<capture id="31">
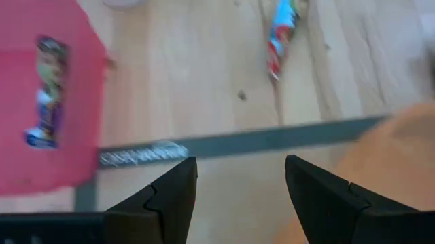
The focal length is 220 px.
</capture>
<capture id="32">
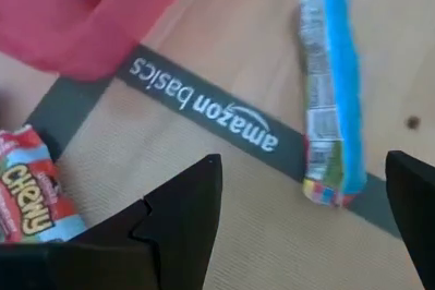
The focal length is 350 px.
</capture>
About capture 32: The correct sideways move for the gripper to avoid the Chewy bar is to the right.
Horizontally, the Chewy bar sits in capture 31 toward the right.
